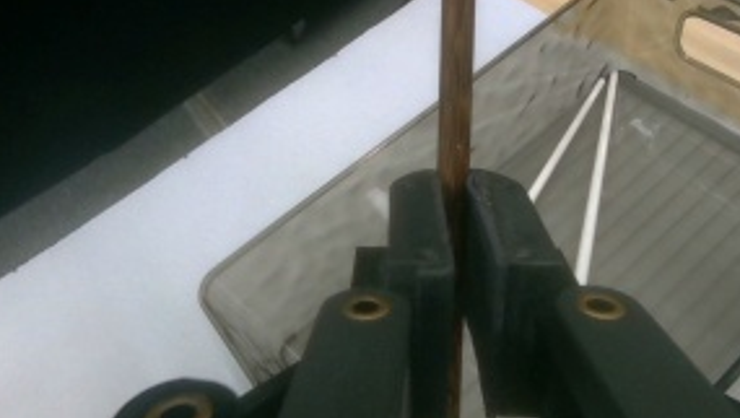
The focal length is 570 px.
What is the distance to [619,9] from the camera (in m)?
0.286

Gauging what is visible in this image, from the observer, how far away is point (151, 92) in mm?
1205

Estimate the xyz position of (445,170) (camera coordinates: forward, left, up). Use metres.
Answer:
(0.099, -0.013, 0.007)

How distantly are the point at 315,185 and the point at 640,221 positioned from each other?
0.597ft

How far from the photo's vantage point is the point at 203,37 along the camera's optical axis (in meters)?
1.179

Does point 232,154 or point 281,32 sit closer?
point 232,154

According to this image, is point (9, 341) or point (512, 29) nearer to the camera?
point (9, 341)

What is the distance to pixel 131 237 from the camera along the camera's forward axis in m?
0.357

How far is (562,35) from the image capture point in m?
0.274

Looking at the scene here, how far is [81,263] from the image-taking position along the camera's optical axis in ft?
1.165

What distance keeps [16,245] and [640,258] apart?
4.458 feet

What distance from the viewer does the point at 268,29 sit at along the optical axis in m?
1.261

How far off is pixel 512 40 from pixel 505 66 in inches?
4.74

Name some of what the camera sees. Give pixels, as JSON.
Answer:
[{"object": "brown chopstick", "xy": [455, 22]}]

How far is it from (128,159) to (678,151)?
1286 mm

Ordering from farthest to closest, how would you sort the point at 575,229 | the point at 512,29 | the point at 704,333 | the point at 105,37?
the point at 105,37 > the point at 512,29 > the point at 575,229 > the point at 704,333

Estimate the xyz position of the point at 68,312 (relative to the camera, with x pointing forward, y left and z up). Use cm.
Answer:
(33.7, 17.2, -5.9)

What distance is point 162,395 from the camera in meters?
0.063
